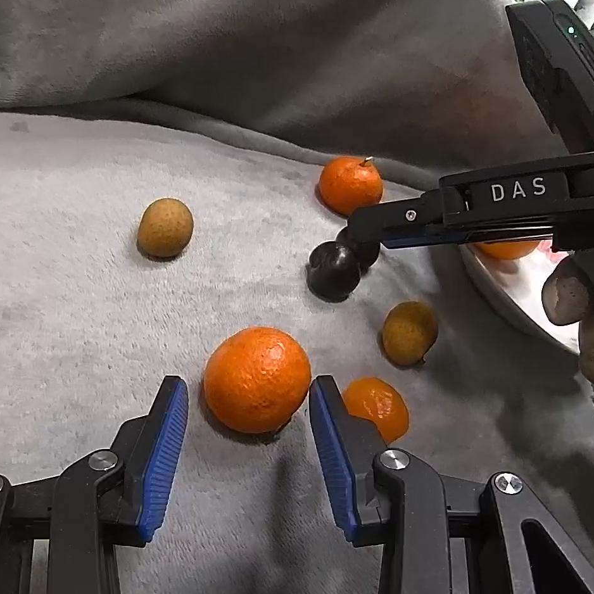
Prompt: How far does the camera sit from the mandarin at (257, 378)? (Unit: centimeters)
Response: 11.5 cm

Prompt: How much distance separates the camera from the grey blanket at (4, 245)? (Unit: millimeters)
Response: 150 mm

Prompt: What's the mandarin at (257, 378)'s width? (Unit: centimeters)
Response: 3.3 cm

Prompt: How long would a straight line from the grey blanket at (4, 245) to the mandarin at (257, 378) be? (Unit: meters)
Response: 0.127 m

